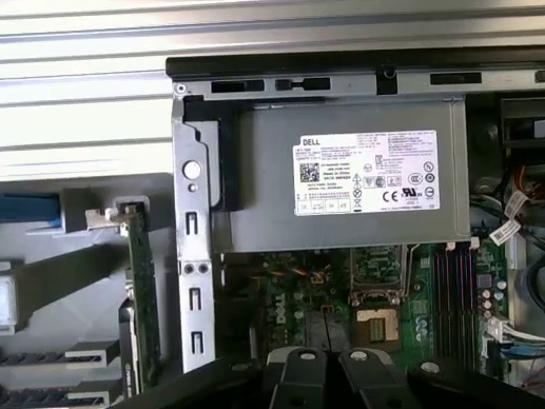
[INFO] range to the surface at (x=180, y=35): 0.375 meters
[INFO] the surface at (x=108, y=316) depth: 0.381 meters
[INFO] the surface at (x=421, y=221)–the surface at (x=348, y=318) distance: 0.172 meters
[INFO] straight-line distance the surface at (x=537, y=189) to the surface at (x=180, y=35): 0.337 meters
